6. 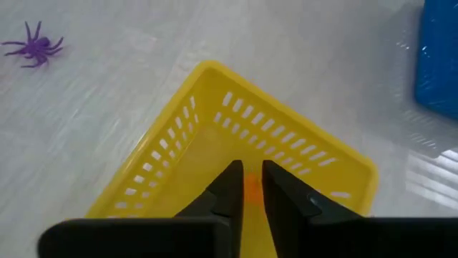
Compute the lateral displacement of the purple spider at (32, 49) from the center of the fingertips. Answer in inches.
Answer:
I'd say 5.6 inches to the left.
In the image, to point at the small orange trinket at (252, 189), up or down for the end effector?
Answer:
Down, toward the small orange trinket at (252, 189).
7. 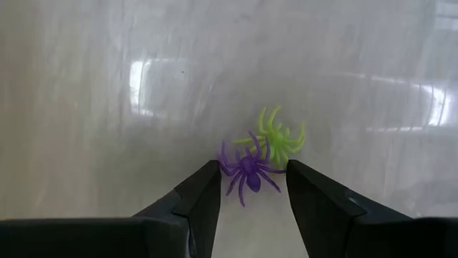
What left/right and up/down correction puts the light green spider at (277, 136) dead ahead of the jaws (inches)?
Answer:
Jog 0.4 inches to the right and 0.7 inches up.
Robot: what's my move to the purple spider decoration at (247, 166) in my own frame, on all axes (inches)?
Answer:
To get to the purple spider decoration at (247, 166): 0.1 inches to the left, 0.2 inches up and 0.2 inches back.
